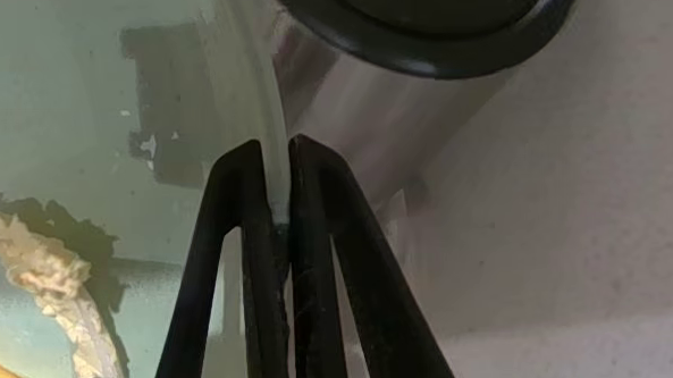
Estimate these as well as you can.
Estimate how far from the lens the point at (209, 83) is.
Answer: approximately 138 mm
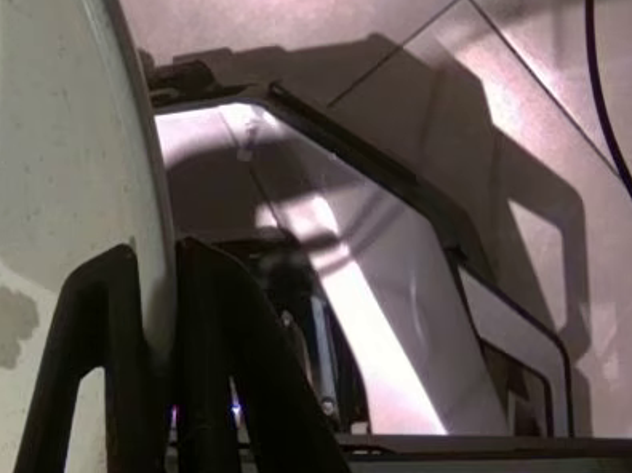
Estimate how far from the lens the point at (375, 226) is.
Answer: approximately 819 mm
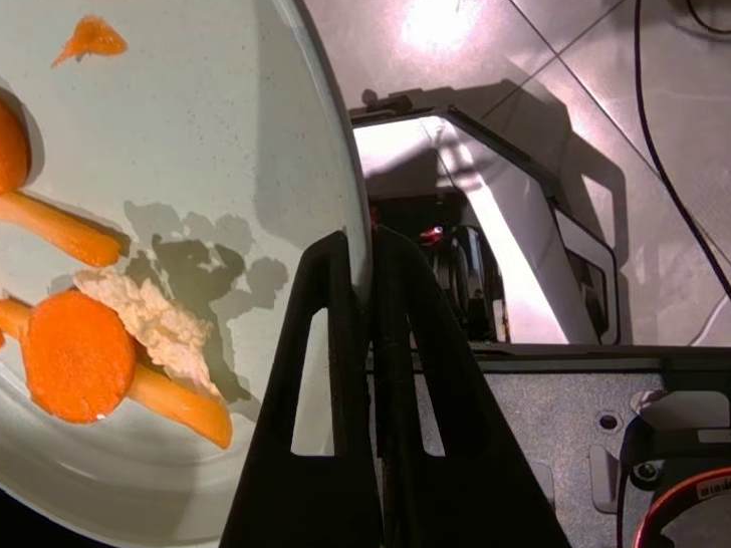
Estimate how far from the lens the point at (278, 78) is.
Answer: approximately 138 mm
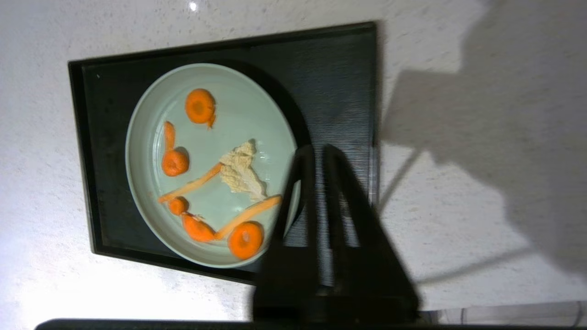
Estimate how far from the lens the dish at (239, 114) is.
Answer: approximately 281 mm
